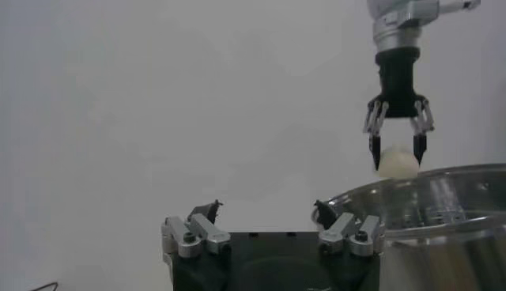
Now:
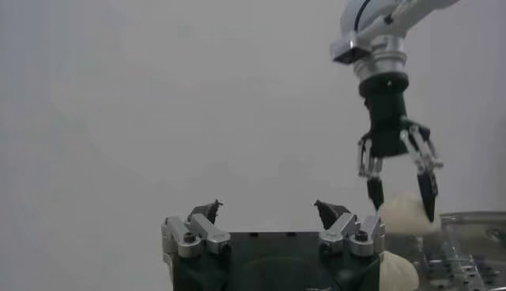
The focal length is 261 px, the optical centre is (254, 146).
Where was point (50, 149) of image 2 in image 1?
[54, 115]
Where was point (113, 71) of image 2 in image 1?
[111, 34]
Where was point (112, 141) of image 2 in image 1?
[115, 106]
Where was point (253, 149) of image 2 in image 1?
[254, 112]
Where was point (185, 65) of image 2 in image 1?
[184, 27]
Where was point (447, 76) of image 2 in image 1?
[452, 36]
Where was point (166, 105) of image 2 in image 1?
[166, 69]
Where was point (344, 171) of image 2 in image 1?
[344, 134]
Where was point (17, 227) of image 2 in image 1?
[30, 190]
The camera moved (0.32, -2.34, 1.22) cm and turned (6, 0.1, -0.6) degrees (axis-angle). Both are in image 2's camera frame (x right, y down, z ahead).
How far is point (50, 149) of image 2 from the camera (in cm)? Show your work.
Match in image 1: (54, 115)
Lens distortion: small
Without the rotation = (54, 115) rotated by (-6, -0.1, 0.6) degrees = (55, 140)
Parallax in y = 140 - 149 = -9 px, too small to triangulate
Depth by eye ≈ 62.9 cm
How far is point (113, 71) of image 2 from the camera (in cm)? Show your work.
Match in image 1: (111, 34)
Lens distortion: small
Without the rotation = (111, 34) rotated by (-6, -0.1, 0.6) degrees = (117, 64)
Parallax in y = 64 - 71 = -7 px, too small to triangulate
Depth by eye ≈ 64.8 cm
